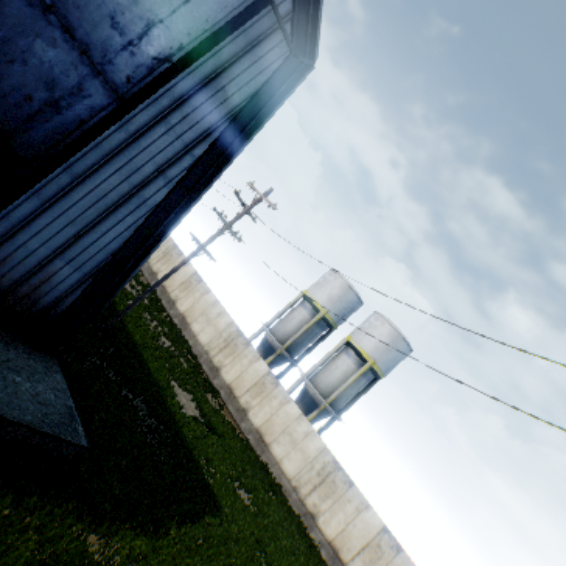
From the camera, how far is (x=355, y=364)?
38852mm

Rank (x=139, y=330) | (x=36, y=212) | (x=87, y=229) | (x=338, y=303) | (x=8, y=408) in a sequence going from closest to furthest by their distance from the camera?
(x=8, y=408), (x=36, y=212), (x=87, y=229), (x=139, y=330), (x=338, y=303)

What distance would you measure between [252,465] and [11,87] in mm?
23677

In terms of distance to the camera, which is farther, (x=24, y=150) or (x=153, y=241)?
(x=153, y=241)

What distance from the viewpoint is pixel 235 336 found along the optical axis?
36093mm

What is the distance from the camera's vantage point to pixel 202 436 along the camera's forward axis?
23.7 metres

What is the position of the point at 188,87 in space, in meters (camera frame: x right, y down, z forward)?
(-2.38, -4.92, 11.87)

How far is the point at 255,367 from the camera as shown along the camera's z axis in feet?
113

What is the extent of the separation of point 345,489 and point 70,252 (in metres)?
22.0

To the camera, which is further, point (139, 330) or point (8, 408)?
point (139, 330)

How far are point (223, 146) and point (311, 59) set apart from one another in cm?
345

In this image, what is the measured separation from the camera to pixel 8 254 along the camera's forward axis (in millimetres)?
12014

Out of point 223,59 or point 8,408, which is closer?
point 8,408

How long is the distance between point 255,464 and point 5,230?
847 inches

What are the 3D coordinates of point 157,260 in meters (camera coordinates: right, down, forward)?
(-10.76, -2.10, 42.25)

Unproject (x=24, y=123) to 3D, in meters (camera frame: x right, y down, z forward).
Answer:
(-5.62, -3.46, 10.21)

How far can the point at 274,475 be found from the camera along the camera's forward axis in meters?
30.8

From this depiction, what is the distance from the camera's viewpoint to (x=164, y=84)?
11.3 metres

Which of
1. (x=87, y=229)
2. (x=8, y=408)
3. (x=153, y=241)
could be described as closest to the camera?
(x=8, y=408)

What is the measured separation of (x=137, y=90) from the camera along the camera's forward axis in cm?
1104

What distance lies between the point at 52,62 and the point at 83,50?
69cm

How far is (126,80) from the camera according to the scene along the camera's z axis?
10.8 m

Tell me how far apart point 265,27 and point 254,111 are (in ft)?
7.50
